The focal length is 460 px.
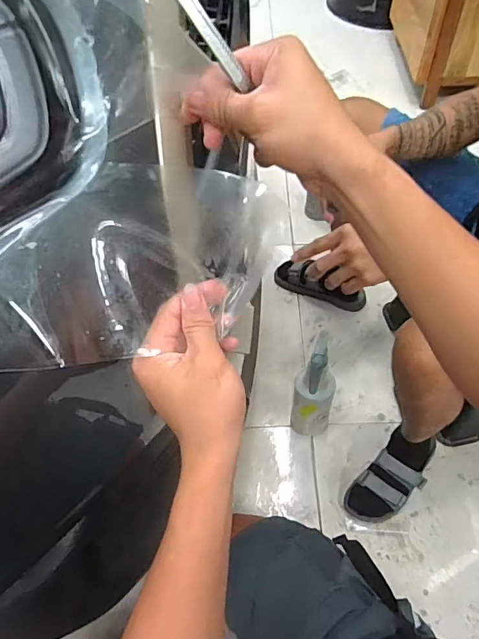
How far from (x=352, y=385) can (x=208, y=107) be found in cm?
86.4

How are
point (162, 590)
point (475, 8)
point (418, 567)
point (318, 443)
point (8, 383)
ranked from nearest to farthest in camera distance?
1. point (162, 590)
2. point (8, 383)
3. point (418, 567)
4. point (318, 443)
5. point (475, 8)

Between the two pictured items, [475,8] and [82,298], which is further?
[475,8]

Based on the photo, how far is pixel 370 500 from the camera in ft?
2.850

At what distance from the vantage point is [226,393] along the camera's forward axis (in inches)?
12.93

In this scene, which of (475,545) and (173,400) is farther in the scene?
(475,545)

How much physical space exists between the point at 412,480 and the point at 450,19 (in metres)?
1.563

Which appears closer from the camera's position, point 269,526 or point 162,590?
point 162,590

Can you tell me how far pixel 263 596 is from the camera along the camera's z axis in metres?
0.628

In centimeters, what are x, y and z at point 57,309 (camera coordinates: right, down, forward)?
(-11.2, -0.3, 30.0)

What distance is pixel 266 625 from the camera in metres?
0.600

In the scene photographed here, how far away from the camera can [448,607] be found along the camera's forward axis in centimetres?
75.9

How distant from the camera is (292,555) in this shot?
2.158 feet

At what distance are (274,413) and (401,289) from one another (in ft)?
2.388

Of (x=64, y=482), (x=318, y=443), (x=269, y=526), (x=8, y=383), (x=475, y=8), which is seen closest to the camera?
(x=8, y=383)

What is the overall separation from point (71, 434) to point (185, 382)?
11.81 inches

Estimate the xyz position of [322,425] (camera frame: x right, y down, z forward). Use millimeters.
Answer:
(185, 243, 1005)

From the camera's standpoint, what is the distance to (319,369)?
2.578 ft

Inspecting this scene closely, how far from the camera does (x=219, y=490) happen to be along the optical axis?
32.1cm

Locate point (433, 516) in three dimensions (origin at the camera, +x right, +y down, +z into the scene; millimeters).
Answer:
(395, 403, 874)

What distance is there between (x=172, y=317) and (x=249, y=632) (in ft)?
1.666

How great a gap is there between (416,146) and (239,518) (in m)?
0.686

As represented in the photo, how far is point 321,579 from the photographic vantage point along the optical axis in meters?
0.623
